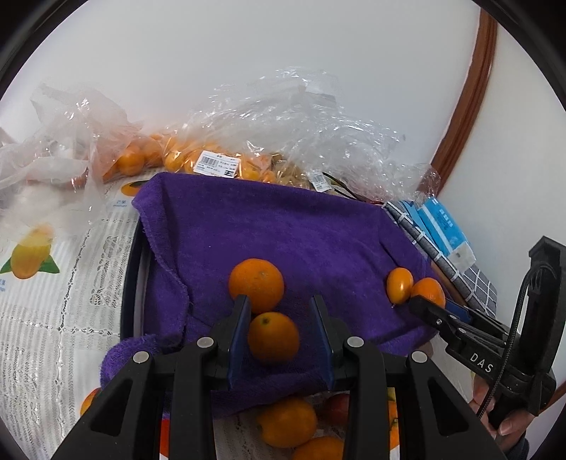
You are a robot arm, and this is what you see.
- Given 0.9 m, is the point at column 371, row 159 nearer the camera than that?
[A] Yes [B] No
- A
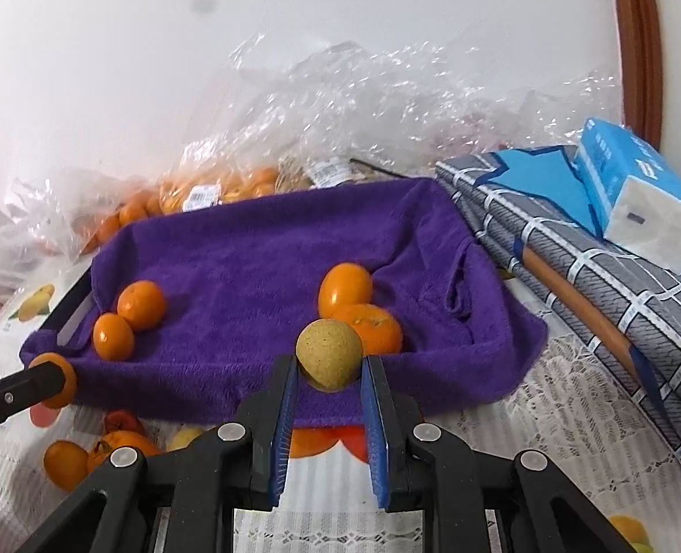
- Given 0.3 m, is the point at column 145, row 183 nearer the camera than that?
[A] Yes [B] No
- B
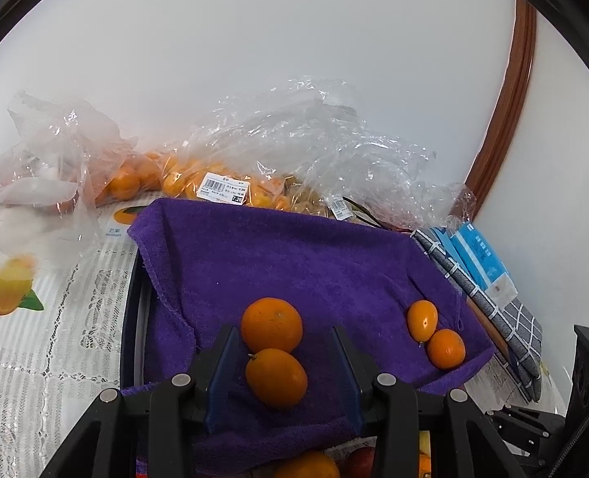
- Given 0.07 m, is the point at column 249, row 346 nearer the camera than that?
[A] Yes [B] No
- B
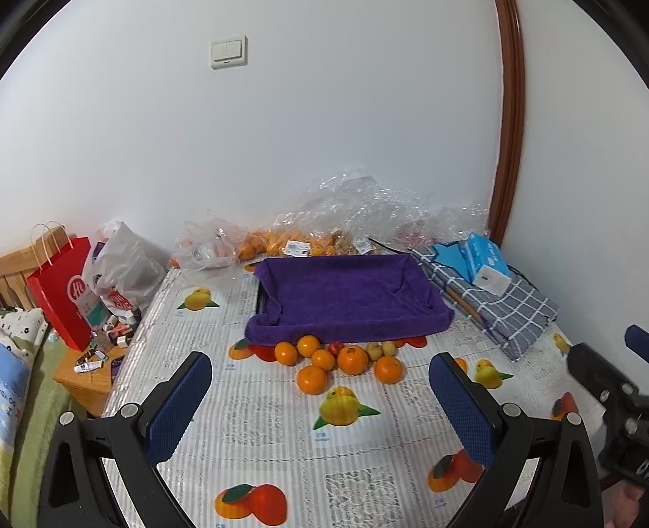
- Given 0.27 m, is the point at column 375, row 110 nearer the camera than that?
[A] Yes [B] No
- B
